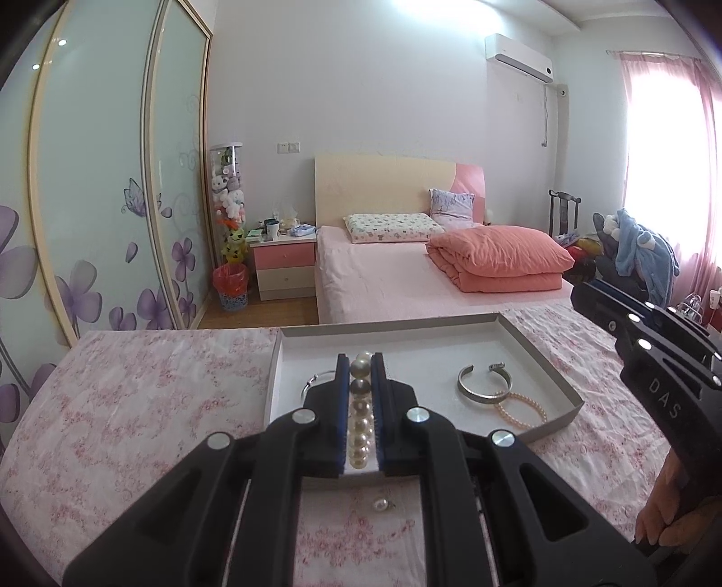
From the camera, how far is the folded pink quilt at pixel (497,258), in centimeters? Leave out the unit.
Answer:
114.1
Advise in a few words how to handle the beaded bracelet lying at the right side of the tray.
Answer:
Pinch gently, avoid stretching it
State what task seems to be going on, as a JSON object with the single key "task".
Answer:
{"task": "sorting jewelry into a tray"}
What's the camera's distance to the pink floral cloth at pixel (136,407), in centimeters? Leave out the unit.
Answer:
23.5
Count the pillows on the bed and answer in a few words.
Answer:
Two pillows
